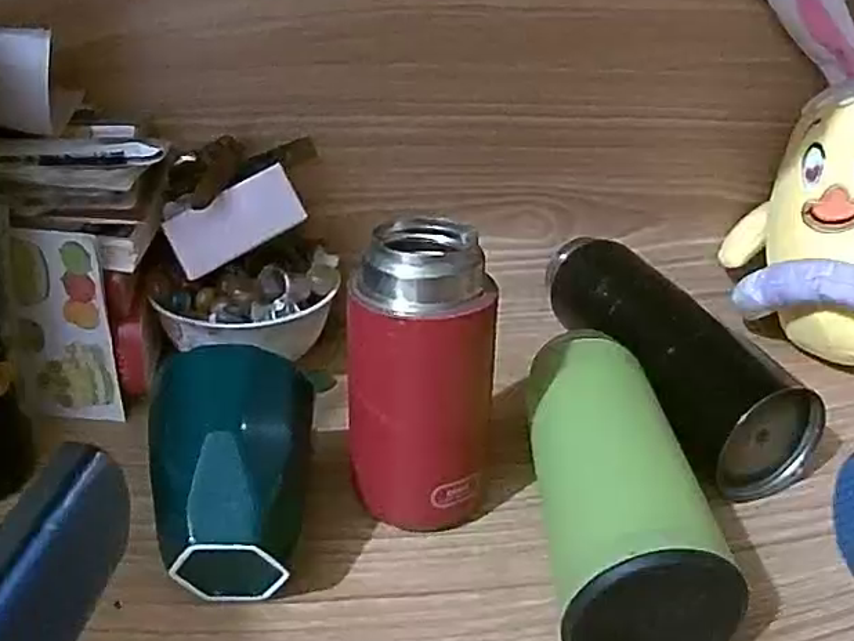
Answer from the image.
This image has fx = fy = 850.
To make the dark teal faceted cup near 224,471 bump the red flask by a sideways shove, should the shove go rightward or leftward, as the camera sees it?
rightward
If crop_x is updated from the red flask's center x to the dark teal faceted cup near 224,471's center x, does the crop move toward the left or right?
left
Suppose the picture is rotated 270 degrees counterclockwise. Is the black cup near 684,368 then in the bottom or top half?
bottom
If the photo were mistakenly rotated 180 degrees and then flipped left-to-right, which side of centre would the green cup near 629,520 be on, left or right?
right
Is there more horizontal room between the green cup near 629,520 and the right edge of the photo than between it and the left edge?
no
